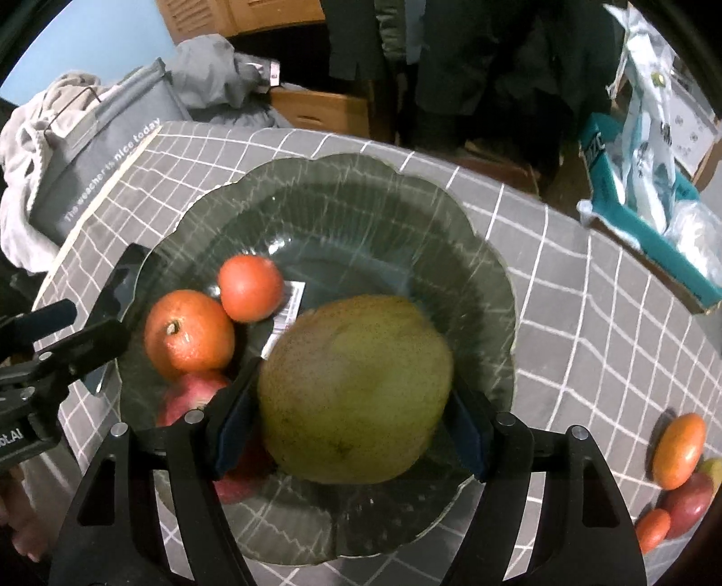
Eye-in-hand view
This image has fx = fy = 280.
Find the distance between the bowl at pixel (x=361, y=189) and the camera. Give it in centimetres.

18.5 centimetres

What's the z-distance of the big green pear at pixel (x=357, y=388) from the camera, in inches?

3.1 inches

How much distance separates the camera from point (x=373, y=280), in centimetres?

18.5 centimetres

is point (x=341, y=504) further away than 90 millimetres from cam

Yep

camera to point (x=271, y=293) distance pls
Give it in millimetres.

169 millimetres

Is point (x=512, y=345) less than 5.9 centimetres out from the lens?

Nope

